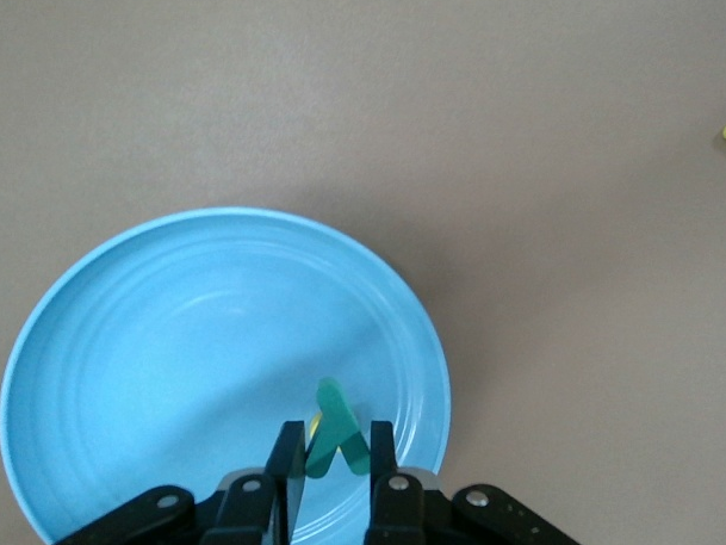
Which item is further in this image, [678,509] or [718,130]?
[678,509]

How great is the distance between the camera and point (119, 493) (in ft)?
0.716

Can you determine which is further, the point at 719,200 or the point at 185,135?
the point at 719,200

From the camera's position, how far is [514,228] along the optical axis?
24.2 cm

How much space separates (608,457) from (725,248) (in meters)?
0.140

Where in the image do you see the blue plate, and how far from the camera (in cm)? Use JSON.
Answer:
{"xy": [159, 364], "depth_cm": 21.7}

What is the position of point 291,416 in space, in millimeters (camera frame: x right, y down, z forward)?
(-36, 72, 229)

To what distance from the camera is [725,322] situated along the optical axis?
10.73 inches

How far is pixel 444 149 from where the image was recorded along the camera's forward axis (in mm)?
230

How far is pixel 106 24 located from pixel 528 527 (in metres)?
0.240

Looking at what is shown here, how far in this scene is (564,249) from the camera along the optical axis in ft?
0.816

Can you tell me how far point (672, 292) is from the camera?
264 mm

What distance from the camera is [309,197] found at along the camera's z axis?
0.223 metres

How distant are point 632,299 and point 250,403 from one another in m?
0.216

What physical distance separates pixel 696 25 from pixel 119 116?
0.294 metres

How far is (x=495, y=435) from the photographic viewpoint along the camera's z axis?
25.8cm

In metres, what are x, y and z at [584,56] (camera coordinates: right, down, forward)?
(0.114, -0.111, 0.235)

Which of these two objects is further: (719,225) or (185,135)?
(719,225)
